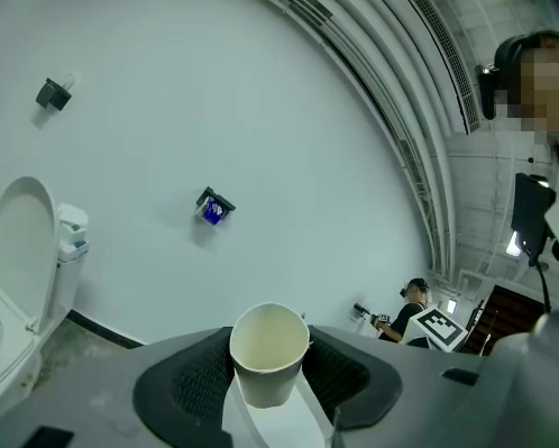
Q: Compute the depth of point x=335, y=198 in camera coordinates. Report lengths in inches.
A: 48.5 in
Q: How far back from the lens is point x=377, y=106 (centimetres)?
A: 129.2 cm
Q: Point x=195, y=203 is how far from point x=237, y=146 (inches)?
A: 14.7 in
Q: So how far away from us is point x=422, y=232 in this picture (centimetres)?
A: 225.6 cm
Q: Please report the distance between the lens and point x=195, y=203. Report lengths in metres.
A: 0.797 m
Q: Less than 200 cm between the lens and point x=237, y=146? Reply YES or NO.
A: YES
